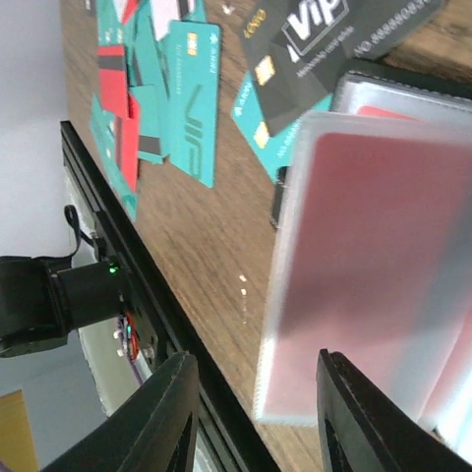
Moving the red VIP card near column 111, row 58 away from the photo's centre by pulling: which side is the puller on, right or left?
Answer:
left
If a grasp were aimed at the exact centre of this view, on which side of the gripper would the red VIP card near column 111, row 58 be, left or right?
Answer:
left
